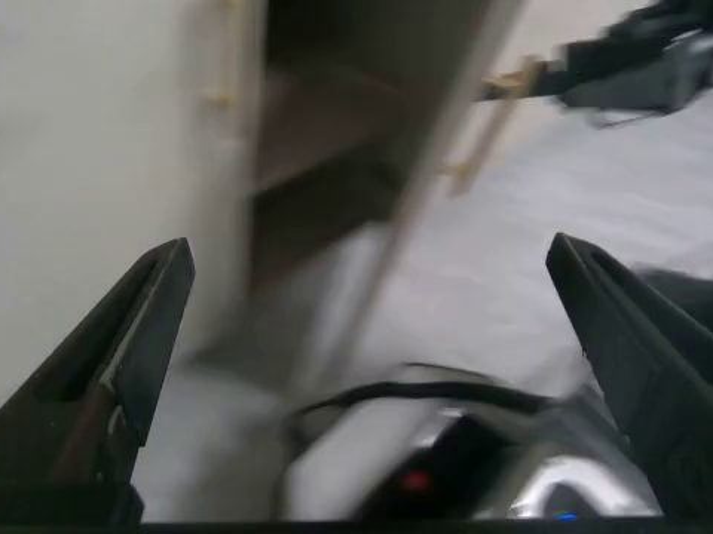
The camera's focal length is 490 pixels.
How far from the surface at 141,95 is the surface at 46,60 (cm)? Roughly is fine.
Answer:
~8 cm
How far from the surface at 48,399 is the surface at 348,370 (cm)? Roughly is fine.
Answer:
~89 cm
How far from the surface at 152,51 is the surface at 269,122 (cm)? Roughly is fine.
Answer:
~36 cm
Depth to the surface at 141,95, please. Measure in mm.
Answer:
~356 mm
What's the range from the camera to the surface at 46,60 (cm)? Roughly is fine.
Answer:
~29 cm
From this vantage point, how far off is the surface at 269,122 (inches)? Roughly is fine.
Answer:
~27 in
